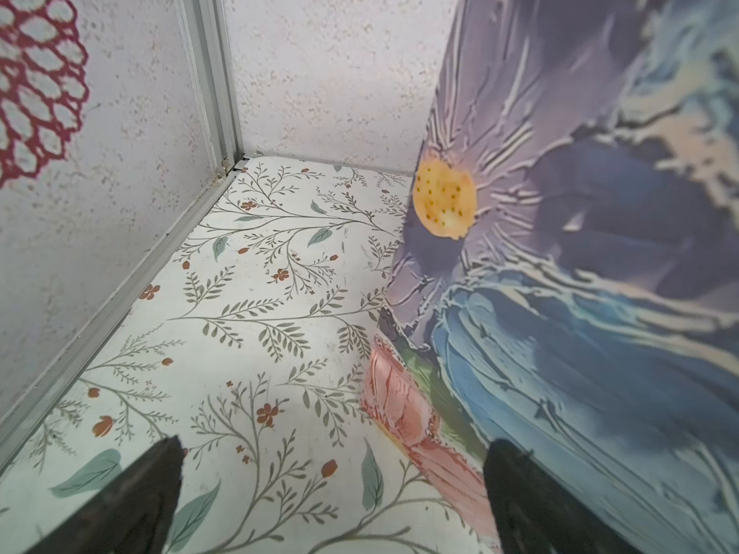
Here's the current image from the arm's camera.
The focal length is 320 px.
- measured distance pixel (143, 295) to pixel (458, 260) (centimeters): 25
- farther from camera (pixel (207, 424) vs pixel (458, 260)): pixel (207, 424)
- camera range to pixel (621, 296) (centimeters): 7
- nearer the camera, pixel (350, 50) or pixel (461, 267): pixel (461, 267)
